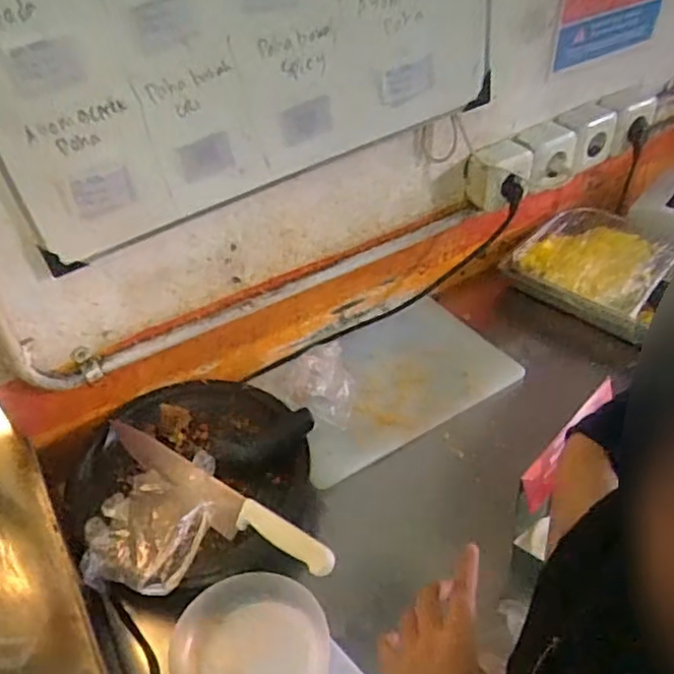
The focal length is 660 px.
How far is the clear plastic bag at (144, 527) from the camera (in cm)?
74.3
